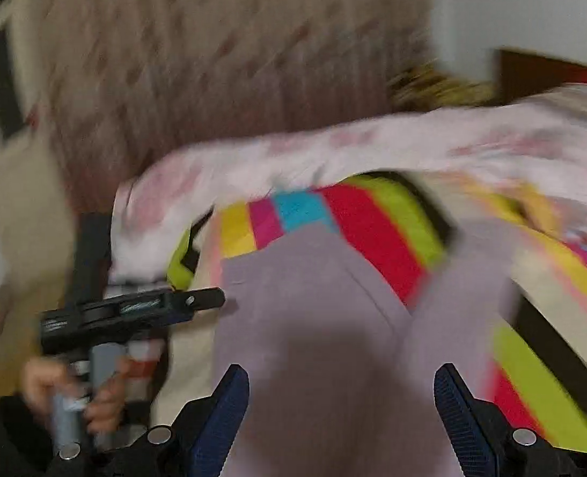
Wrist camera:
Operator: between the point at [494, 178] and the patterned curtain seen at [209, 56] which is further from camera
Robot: The patterned curtain seen at [209, 56].
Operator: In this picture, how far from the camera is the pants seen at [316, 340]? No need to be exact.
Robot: Around 28 cm.
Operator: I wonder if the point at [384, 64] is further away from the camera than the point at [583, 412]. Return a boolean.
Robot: True
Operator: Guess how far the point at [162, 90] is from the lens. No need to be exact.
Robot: Around 157 cm.
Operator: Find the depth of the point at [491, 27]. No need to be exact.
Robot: Around 143 cm.
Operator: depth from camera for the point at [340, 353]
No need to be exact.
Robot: Around 27 cm.
